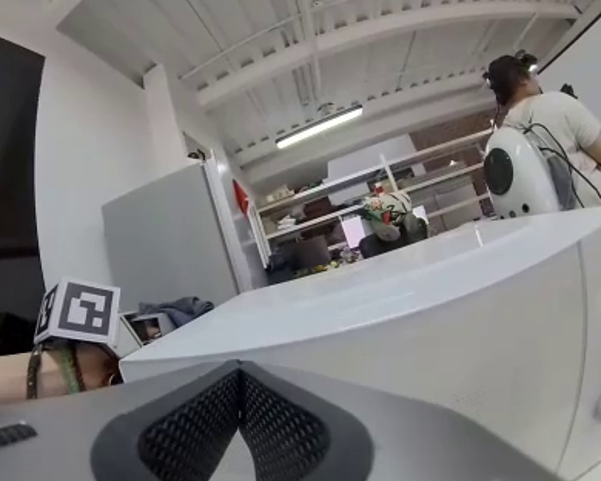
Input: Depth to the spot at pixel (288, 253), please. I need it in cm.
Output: The spot at pixel (288, 253) sits about 314.6 cm away.
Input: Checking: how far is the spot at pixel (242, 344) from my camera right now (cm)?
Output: About 13.9 cm.
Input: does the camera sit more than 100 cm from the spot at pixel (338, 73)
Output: yes
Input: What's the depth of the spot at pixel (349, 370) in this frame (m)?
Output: 0.123 m or so.
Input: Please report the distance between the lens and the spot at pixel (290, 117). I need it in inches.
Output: Maybe 124.9 in.
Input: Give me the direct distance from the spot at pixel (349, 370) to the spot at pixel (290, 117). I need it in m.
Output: I get 3.564 m.
